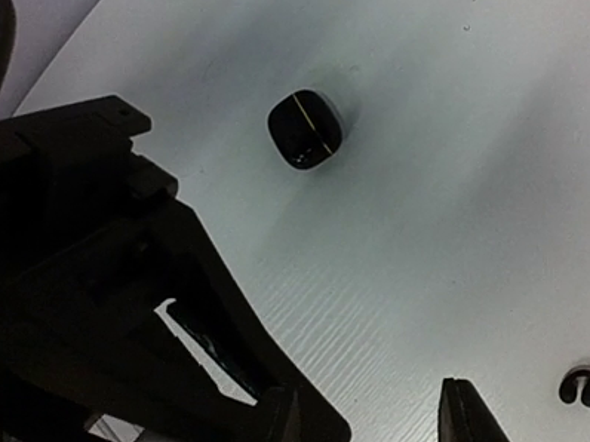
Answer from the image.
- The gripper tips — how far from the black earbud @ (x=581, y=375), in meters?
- Close to 0.24 meters.
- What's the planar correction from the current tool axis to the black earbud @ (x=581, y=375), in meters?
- Shift 0.13 meters to the right and 0.15 meters down.
